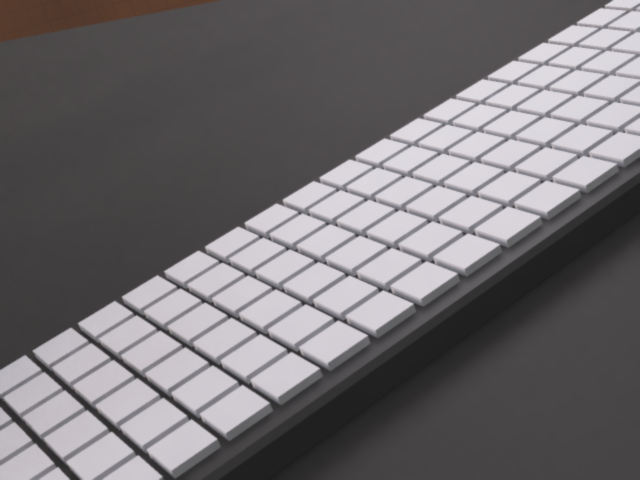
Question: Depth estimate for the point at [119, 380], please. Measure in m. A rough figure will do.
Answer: 0.38 meters

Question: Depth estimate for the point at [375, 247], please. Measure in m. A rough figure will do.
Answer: 0.40 meters

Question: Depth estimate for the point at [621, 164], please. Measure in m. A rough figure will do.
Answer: 0.40 meters

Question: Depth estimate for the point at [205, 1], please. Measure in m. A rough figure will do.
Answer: 3.15 meters

